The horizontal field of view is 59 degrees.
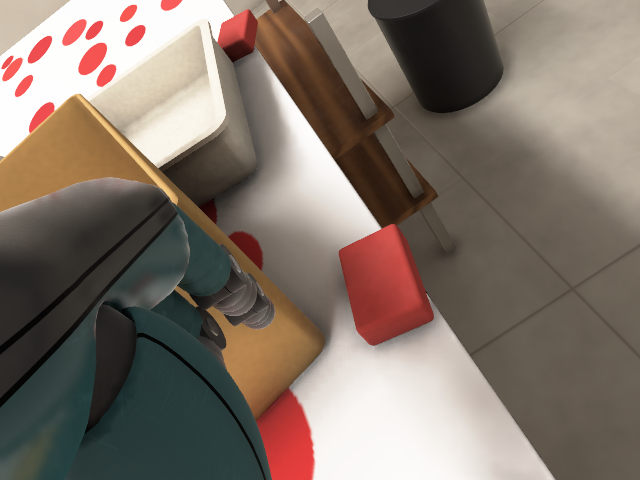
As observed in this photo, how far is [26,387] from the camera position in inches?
2.51

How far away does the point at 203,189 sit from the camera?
407mm

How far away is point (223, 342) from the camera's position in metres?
0.18

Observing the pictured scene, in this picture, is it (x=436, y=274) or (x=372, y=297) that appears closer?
(x=372, y=297)

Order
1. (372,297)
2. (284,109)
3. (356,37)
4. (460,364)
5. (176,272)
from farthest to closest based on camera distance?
(356,37) > (284,109) > (372,297) > (460,364) > (176,272)

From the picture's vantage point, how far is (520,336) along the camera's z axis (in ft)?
3.44

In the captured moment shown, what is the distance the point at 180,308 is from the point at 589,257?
3.490 feet

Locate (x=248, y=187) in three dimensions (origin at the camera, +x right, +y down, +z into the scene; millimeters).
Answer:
(-52, -38, 404)

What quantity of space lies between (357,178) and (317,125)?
0.23m

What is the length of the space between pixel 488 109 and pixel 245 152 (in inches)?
46.45

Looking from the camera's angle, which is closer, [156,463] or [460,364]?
[156,463]

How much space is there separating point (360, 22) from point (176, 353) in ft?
6.88

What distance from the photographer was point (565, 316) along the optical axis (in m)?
1.03

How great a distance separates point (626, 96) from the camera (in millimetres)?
1248

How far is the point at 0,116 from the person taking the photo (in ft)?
2.69

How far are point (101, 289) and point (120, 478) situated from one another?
0.093ft

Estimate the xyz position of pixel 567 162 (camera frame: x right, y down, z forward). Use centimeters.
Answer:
(54.0, -16.9, 122.3)

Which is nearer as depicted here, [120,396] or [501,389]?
[120,396]

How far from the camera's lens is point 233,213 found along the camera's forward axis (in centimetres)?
39.5

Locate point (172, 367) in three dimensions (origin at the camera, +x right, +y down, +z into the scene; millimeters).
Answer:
(-23, 20, 87)

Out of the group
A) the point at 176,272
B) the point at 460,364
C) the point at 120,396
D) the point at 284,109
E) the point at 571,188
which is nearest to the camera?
the point at 120,396

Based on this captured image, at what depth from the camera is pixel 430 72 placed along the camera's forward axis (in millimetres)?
1407

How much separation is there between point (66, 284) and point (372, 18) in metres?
2.08
